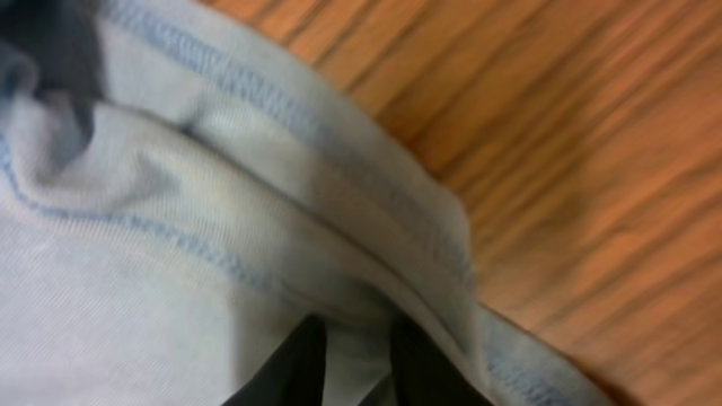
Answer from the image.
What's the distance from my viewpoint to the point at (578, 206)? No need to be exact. Roughly 0.09 metres.
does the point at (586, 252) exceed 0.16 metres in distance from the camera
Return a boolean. False
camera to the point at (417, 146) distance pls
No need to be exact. Roughly 0.09 metres.
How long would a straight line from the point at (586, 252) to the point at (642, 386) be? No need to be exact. Roughly 0.04 metres.
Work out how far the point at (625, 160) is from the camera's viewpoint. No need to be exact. Roughly 0.09 metres.
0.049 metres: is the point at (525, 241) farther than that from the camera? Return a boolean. True
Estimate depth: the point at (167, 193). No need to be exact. Roughly 0.09 metres.
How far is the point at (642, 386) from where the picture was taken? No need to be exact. Roughly 0.10 metres.
